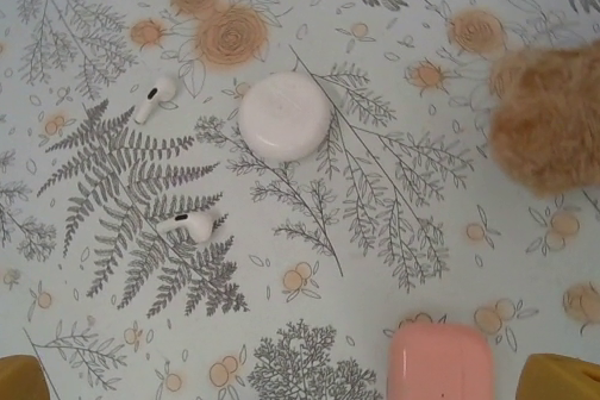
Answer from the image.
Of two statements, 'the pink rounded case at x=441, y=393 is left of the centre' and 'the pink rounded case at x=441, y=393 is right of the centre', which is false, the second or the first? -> the first
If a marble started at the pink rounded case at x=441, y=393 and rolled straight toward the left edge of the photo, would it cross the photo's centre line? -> yes
